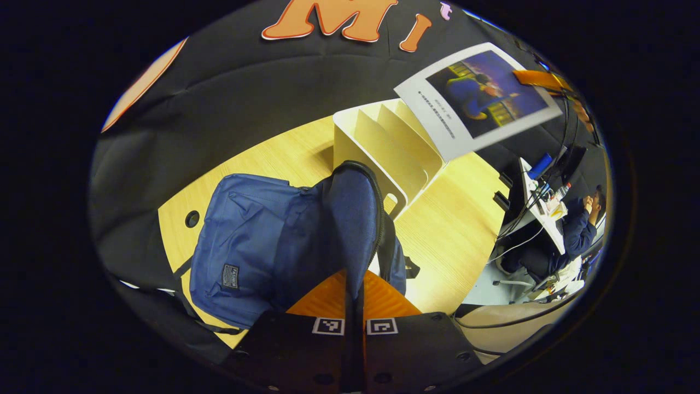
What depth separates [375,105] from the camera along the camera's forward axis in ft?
1.248

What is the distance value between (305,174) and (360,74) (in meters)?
0.440

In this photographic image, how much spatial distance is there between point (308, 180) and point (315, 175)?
2.8cm

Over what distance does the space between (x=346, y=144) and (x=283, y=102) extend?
0.912 feet

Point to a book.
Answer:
[476, 98]

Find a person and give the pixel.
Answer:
[577,230]

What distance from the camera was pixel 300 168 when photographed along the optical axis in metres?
0.478

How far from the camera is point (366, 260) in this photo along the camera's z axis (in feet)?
0.391

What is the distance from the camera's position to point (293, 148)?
1.689 ft

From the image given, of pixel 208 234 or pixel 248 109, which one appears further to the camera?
pixel 248 109

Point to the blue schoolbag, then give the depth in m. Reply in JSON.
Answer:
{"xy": [262, 246], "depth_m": 0.269}

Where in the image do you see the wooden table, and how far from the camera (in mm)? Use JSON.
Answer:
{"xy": [448, 230], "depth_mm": 419}

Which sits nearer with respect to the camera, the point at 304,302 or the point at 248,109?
the point at 304,302

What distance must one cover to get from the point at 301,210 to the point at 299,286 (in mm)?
153

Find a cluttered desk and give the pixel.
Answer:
(538,203)

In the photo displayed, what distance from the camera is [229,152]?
1.411ft

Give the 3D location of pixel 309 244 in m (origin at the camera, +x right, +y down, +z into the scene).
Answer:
(-0.062, 0.081, 0.262)

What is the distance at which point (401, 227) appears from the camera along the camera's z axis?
1.356 ft

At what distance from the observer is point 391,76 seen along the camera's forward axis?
19.36 inches

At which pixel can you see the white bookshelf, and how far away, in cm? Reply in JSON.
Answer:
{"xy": [383, 148], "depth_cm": 38.1}

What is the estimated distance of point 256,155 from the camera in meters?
0.479

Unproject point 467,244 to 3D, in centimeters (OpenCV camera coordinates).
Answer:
(33.3, 14.5, 39.7)

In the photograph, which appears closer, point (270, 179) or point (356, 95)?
point (270, 179)
